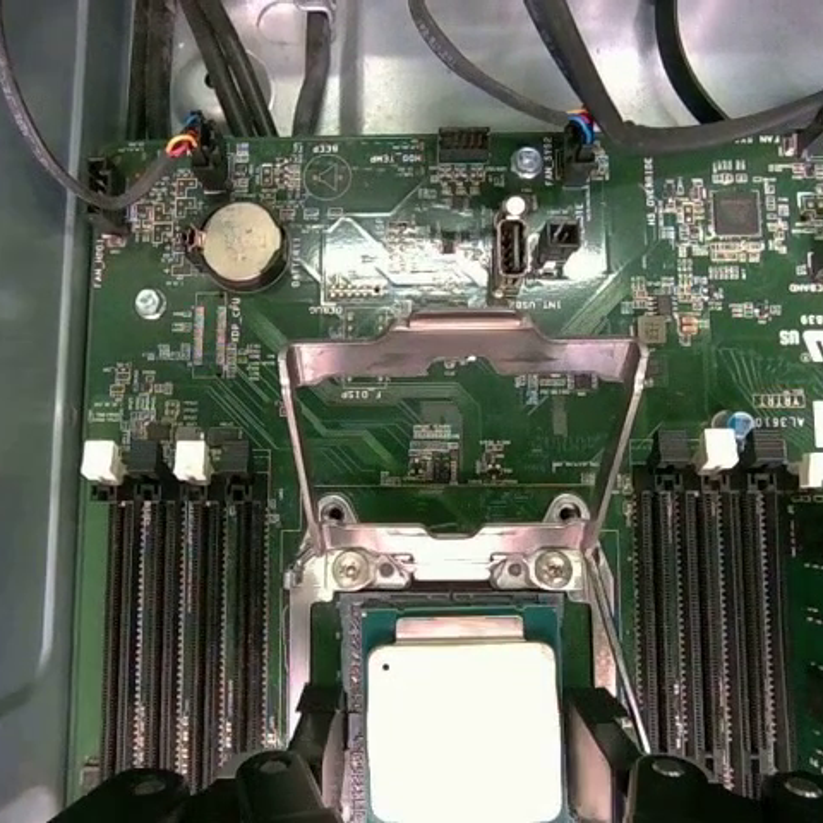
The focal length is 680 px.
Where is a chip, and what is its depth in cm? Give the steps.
Pixel: (736, 210)
Opposite edges: (714, 213), (760, 213)
Span in the image = 760 - 714 = 46 px
True span ≈ 1.2 cm
Distance = focal length × true span / span in the image = 680 × 1.2 / 46 = 17.7 cm
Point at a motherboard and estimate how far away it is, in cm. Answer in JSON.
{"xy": [774, 532], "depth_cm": 15.5}
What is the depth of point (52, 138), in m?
0.158
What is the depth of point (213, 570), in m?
0.160
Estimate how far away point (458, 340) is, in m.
0.108
